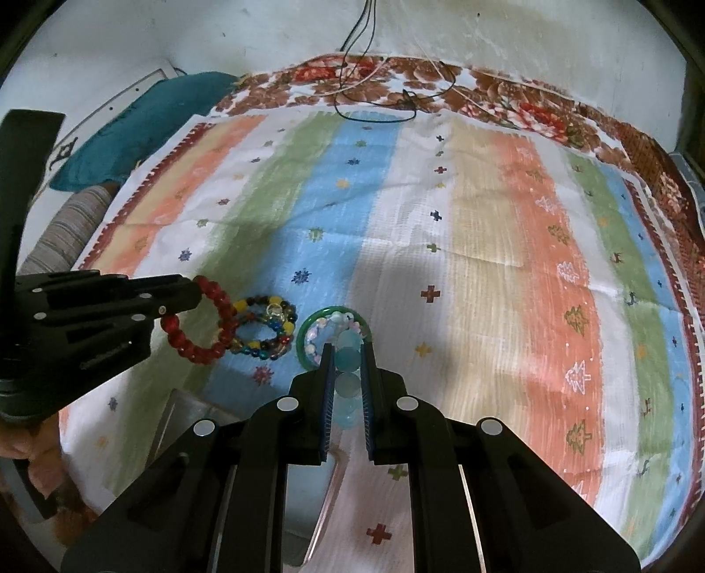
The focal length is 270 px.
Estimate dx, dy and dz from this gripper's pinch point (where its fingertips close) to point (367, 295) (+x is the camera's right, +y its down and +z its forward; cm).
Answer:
(1.5, -2.9, 14.6)

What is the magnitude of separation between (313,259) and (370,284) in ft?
0.244

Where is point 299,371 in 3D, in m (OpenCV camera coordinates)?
(-0.049, 0.078, 0.242)

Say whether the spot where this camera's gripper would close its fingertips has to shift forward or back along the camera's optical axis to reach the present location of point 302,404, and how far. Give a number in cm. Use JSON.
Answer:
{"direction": "back", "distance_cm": 5.2}

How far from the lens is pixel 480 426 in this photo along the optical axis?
0.210 feet

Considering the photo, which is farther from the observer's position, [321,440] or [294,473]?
[294,473]

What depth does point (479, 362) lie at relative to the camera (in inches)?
8.94

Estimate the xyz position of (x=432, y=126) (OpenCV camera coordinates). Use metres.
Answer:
(0.162, -0.324, 0.459)

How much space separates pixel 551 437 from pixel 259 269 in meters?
0.367

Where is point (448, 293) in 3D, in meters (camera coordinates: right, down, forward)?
(0.099, 0.005, 0.265)

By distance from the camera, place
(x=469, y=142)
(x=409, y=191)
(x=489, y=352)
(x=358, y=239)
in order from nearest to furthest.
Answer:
(x=489, y=352) < (x=358, y=239) < (x=409, y=191) < (x=469, y=142)

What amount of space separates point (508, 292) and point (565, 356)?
99 millimetres

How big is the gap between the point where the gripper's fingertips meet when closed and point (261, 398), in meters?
0.146

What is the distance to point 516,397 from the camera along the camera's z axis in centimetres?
20.5

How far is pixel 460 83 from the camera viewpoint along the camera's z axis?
21.23 inches

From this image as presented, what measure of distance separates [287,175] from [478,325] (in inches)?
14.08

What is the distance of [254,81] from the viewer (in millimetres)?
682

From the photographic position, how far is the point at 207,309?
0.282 meters

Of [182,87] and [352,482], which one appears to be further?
[182,87]

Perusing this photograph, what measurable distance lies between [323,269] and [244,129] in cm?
48.9

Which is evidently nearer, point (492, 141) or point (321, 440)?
point (321, 440)

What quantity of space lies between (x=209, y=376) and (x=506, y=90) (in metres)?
0.898

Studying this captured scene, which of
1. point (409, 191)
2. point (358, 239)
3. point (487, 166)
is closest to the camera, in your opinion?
point (358, 239)

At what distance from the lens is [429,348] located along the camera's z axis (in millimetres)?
238

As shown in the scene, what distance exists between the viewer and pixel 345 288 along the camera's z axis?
11.15 inches

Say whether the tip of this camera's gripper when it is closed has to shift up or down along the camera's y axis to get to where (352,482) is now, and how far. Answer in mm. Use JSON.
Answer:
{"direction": "down", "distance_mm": 123}

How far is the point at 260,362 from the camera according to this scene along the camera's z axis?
0.815 feet
